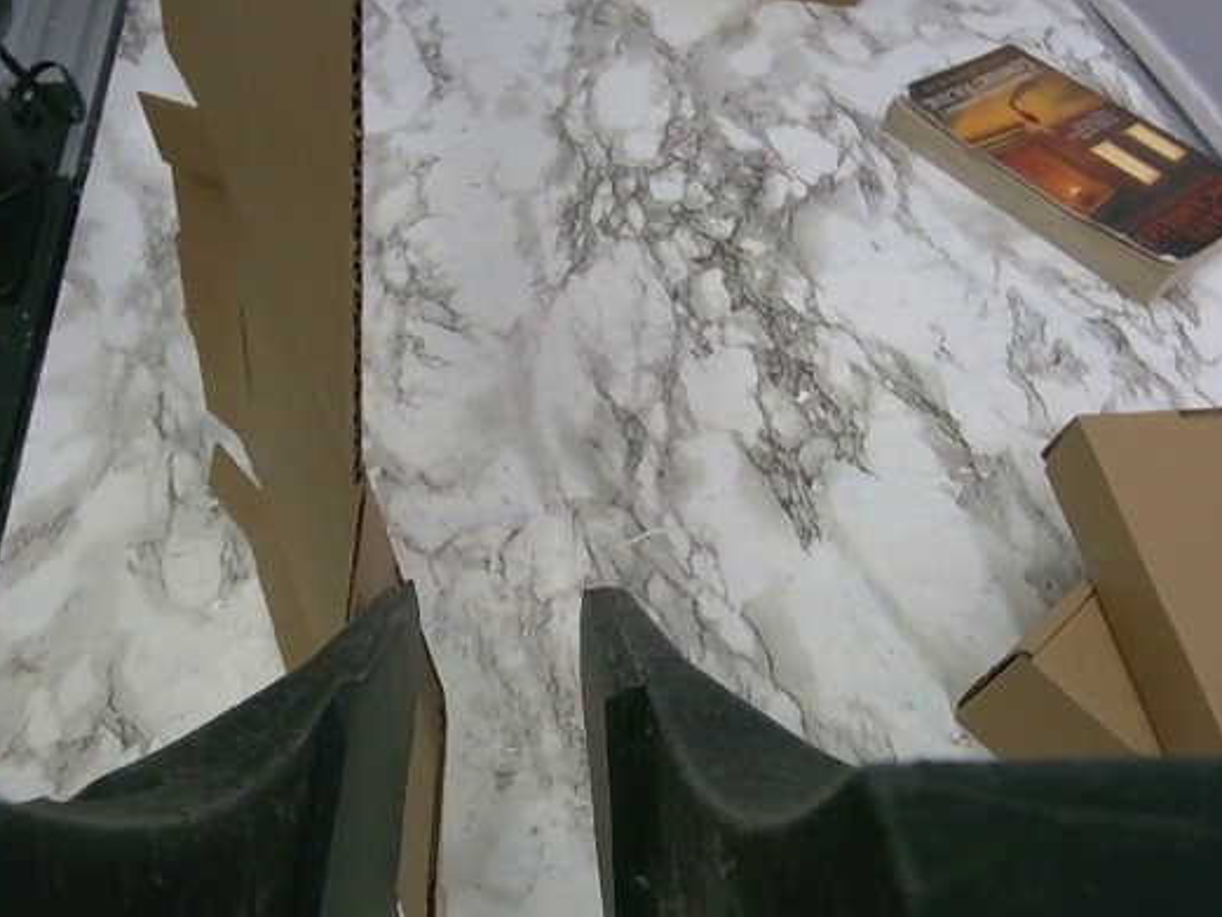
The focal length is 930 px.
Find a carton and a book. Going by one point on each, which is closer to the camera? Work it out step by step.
Carton: at (1061, 697), depth ≈ 32.9 cm
Book: at (1091, 174), depth ≈ 54.6 cm
Depths: 32.9 < 54.6
Closer to the camera: carton
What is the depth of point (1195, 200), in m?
0.536
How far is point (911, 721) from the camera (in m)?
0.384
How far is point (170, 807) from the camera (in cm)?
6.3
